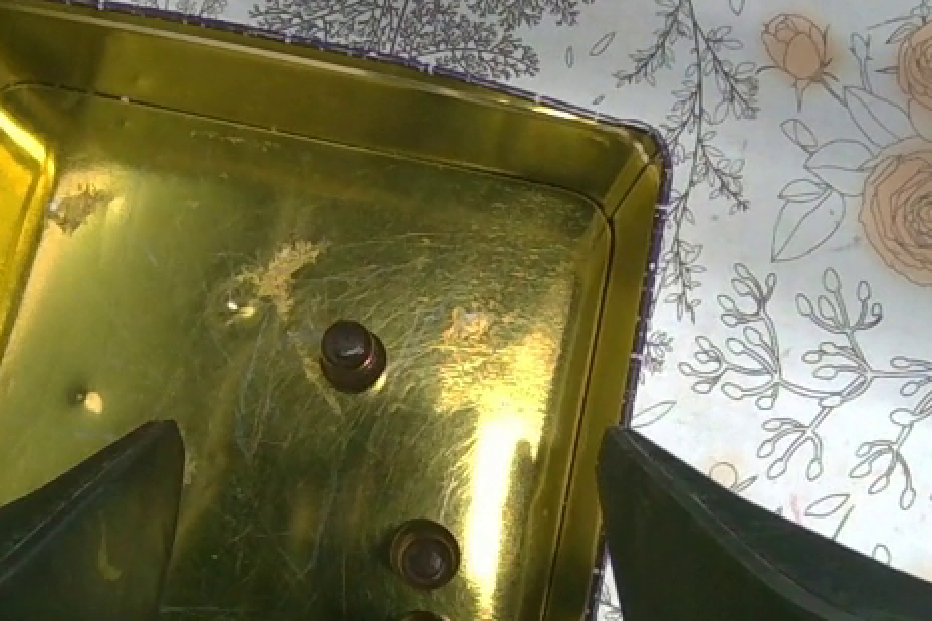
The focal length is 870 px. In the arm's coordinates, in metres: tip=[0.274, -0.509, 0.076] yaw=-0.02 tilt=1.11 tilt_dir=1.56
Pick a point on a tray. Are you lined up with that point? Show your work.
Tray: pixel (127, 193)
Spot straight below the gripper: (399, 471)
Offset right in the picture ≈ -0.070 m
Offset up in the picture ≈ 0.070 m
Picture right, in the arm's axes = (cos(yaw), sin(yaw)) = (cos(-0.02), sin(-0.02)) = (1.000, -0.020)
Picture up, in the arm's axes = (-sin(yaw), cos(yaw)) = (0.020, 1.000)
Move = offset right × picture right + offset up × picture up = -0.070 × (1.000, -0.020) + 0.070 × (0.020, 1.000) = (-0.069, 0.071) m
New position = tip + move = (0.274, -0.509) + (-0.069, 0.071) = (0.205, -0.438) m
Distance to move = √((-0.069)² + 0.071²) = 0.099 m
Lined up (within 0.02 m)? 0.099 ≥ 0.02, so no
